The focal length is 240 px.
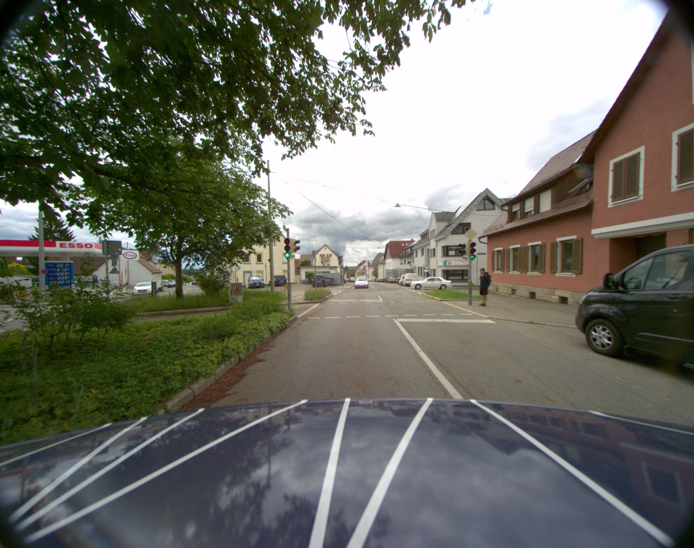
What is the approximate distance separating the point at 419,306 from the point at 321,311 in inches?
196

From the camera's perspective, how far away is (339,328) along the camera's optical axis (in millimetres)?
7358

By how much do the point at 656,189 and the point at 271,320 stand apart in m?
12.1

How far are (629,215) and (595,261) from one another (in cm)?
220

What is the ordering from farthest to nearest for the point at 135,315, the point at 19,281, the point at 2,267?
the point at 2,267
the point at 19,281
the point at 135,315

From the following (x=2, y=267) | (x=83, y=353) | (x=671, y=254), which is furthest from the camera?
(x=2, y=267)

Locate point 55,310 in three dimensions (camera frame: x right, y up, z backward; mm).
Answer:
(-5091, -582, -4235)

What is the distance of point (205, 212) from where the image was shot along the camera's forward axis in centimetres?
542

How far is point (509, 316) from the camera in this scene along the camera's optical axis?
9.12 m

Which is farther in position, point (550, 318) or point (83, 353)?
point (550, 318)

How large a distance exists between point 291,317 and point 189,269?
9.35 m

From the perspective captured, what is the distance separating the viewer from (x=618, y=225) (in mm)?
8550

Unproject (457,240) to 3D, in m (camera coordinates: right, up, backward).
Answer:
(13.47, 4.51, -30.10)

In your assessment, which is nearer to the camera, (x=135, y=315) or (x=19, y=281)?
(x=135, y=315)

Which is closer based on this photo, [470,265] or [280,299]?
[280,299]

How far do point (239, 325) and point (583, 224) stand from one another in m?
13.8

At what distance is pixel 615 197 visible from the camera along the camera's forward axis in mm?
8630

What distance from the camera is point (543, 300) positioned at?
42.1 feet

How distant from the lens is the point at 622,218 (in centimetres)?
841

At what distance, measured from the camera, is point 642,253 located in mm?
8716

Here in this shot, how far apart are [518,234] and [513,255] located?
4.80 ft

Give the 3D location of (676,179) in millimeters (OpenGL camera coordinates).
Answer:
(9292, 2745, -6905)

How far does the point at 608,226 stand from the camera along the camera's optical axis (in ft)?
29.3
